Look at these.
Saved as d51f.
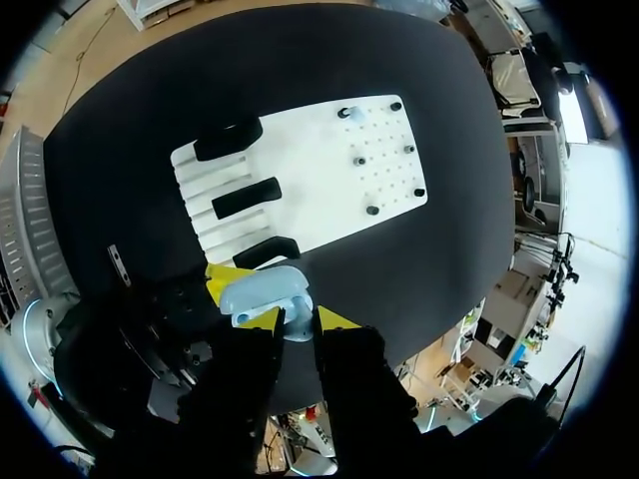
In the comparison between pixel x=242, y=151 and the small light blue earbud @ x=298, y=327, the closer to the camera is the small light blue earbud @ x=298, y=327.
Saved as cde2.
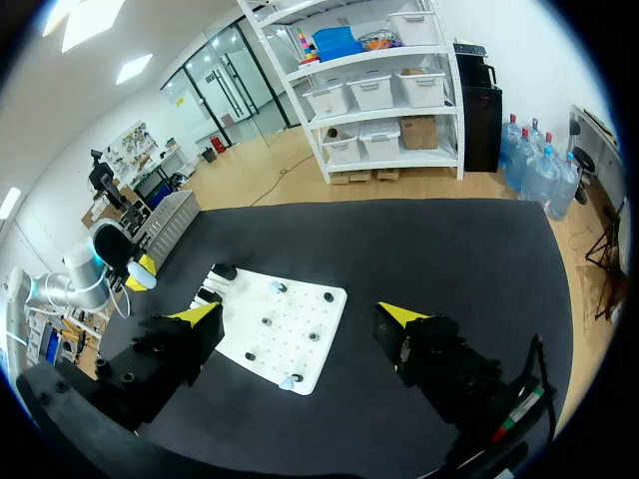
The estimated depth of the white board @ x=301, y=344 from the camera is 25.6 centimetres.
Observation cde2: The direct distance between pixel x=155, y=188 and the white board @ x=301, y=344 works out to 411.3 centimetres.
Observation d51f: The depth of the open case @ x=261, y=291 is 10.2 centimetres.
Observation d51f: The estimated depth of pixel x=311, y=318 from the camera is 10.1 centimetres.
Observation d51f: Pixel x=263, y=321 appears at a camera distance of 8.7 centimetres.
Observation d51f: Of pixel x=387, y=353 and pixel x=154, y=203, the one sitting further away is pixel x=387, y=353.
